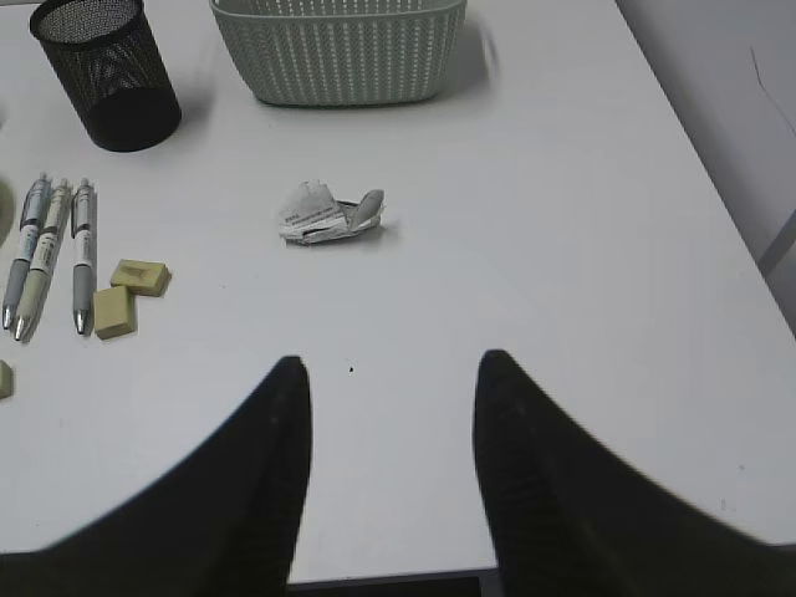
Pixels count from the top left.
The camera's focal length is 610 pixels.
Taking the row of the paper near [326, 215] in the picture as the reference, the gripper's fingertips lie below it.
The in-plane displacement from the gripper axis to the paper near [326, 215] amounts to 4.1 cm to the left and 6.2 cm down.
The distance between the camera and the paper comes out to 41.7 cm.
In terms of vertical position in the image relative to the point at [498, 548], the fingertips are further up.
